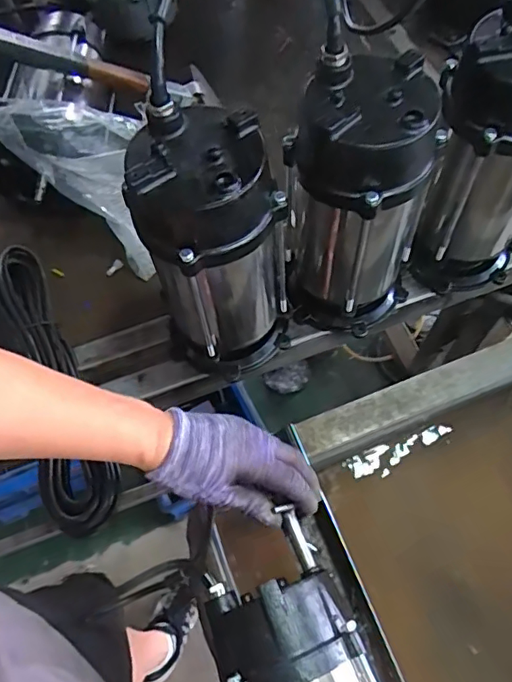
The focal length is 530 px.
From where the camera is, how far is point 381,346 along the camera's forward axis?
1.502 meters

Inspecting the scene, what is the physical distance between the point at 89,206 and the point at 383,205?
1.295ft

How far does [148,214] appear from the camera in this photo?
16.45 inches

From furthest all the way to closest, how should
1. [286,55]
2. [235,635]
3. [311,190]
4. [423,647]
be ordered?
[286,55] → [423,647] → [311,190] → [235,635]

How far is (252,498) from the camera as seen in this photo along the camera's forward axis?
47.7 cm

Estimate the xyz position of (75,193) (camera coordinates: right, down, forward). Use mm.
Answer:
(-224, -183, 664)

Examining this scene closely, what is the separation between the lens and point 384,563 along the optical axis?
748 millimetres

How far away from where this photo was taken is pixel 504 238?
24.37 inches

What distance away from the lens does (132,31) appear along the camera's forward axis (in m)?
0.890

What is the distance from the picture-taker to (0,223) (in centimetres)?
76.3

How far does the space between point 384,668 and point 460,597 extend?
0.858 feet

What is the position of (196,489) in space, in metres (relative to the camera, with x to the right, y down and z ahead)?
(-0.052, 0.129, 0.463)

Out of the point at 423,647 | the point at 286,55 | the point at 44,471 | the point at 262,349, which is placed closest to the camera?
the point at 44,471

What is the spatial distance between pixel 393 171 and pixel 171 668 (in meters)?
1.167

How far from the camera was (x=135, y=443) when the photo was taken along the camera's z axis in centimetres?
43.9

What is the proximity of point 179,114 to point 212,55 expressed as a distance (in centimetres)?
64.4

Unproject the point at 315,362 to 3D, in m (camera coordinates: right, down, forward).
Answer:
(0.167, 0.061, 1.491)

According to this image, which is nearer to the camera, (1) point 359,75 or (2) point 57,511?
(1) point 359,75

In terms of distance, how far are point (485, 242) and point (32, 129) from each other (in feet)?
1.818

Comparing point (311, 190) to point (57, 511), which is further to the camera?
point (57, 511)

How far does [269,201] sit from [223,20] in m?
0.691

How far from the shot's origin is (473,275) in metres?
0.661
